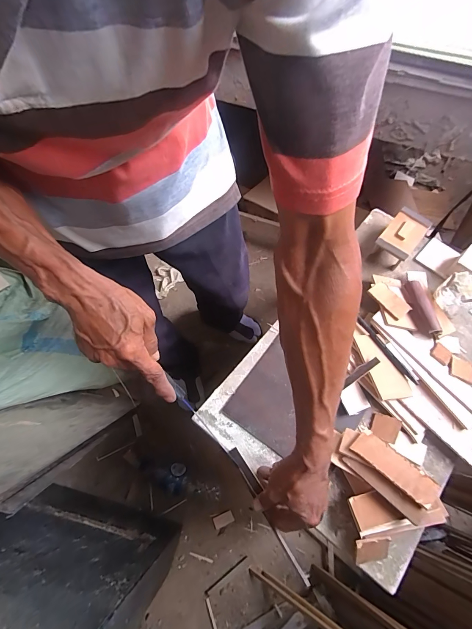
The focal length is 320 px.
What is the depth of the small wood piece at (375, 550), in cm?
40.0
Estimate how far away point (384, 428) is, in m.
0.472
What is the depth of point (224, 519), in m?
0.900
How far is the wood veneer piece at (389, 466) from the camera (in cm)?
41.8
